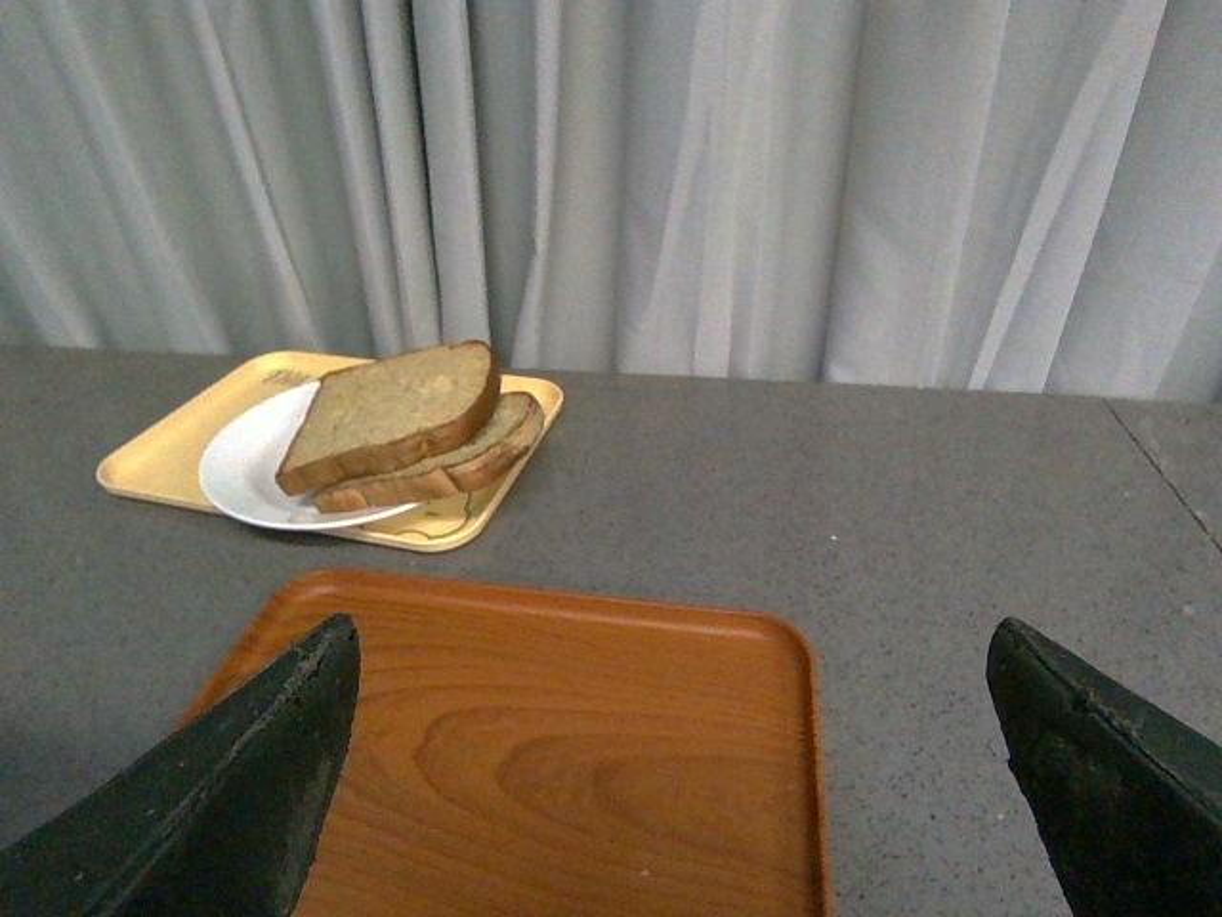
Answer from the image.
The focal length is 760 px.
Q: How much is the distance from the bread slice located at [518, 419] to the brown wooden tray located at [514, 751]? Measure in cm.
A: 21.6
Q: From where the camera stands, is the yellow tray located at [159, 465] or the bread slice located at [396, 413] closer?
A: bread slice
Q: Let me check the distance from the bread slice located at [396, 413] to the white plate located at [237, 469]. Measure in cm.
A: 15.1
